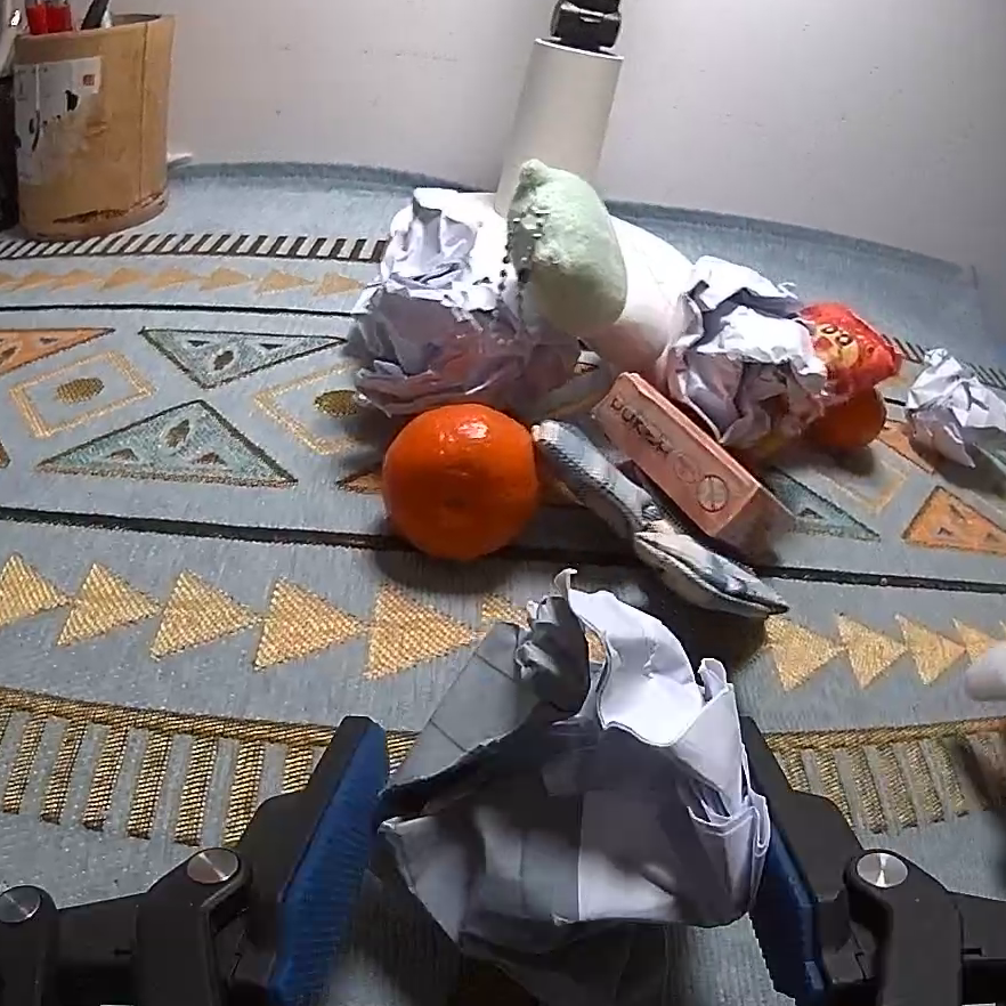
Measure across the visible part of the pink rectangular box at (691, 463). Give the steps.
Real size ~ 2.0 cm
Opposite edges: (664, 493), (714, 440)
Size in pixels = sqrt((714 - 664)**2 + (493 - 440)**2) = 73 px
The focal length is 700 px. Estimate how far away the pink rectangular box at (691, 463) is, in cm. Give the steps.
Distance from the camera = focal length * real size / size in pixels = 700 * 2.0 / 73 = 19.2 cm
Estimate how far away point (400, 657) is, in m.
0.162
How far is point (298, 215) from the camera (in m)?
0.342
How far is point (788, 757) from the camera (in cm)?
16.2
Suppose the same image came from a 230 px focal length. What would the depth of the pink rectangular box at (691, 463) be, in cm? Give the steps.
Distance from the camera = focal length * real size / size in pixels = 230 * 2.0 / 73 = 6.3 cm
